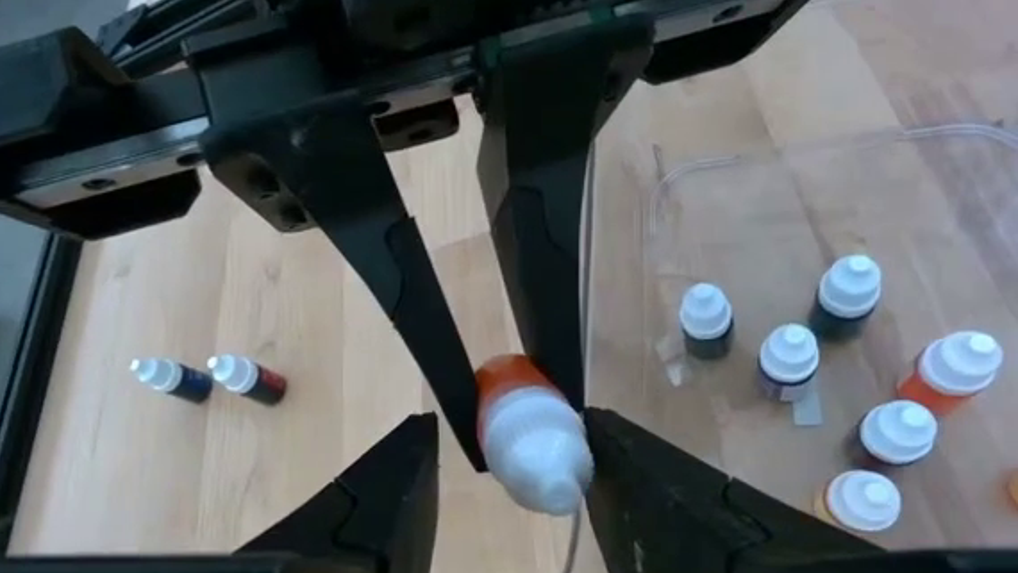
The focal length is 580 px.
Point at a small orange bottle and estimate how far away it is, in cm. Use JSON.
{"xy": [959, 359], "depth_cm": 16.9}
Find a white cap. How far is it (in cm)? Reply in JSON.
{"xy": [865, 502], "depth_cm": 17.7}
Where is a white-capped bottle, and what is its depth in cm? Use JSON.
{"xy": [790, 350], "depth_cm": 19.0}
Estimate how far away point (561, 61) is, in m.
0.107
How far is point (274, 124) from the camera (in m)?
0.105
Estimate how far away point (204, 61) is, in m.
0.108
